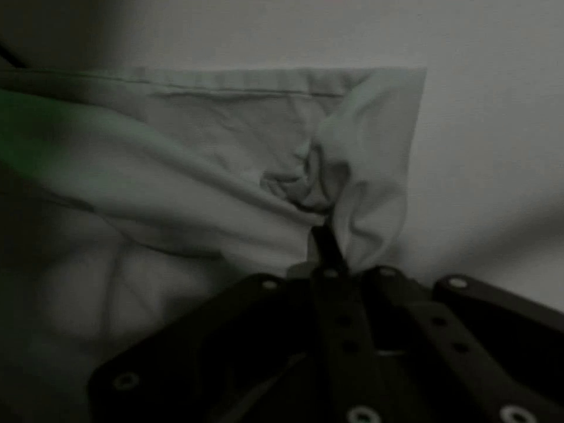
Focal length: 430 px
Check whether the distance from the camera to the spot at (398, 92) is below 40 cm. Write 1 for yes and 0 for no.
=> 1
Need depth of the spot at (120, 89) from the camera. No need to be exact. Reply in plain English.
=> In this image, the depth of the spot at (120, 89) is roughly 21 cm.
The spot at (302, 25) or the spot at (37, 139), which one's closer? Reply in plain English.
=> Of the spot at (37, 139) and the spot at (302, 25), the lower depth value goes to the spot at (302, 25).
